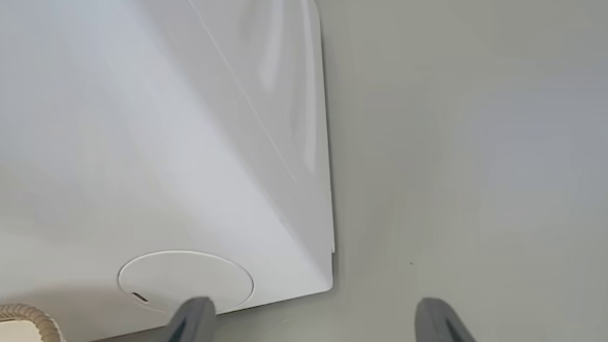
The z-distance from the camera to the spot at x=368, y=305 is 42 centimetres.
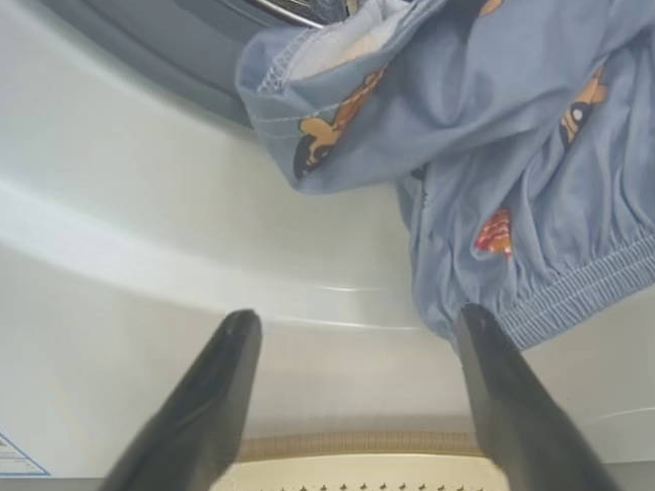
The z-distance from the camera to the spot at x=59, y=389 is 26 centimetres.
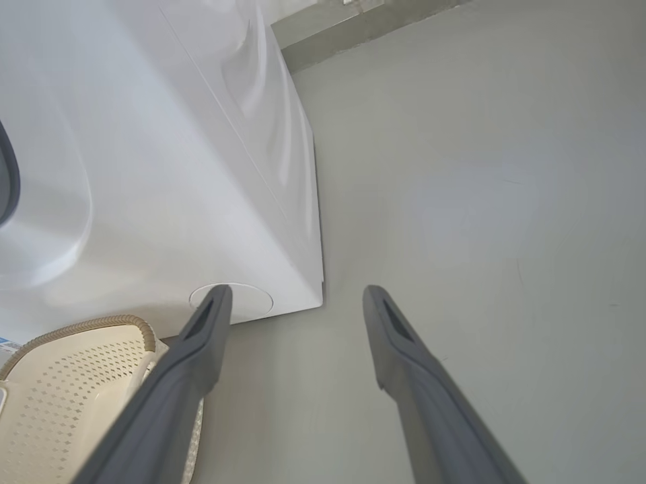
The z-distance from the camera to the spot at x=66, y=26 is 16 centimetres.
